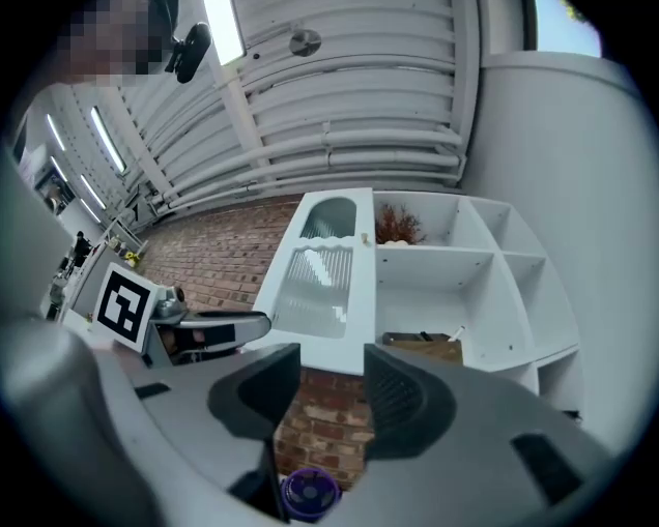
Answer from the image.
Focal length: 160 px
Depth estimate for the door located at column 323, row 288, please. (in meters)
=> Looks like 0.389 m.
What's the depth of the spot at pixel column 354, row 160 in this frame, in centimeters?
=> The camera is 102.2 cm from the spot at pixel column 354, row 160.
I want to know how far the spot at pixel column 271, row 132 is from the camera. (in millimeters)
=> Estimated at 1204 mm.
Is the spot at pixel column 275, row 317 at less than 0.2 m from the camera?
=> No.
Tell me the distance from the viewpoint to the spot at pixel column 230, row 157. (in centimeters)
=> Approximately 142.1 cm.
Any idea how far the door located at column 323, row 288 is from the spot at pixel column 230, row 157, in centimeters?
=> I'd say 198.5 cm.
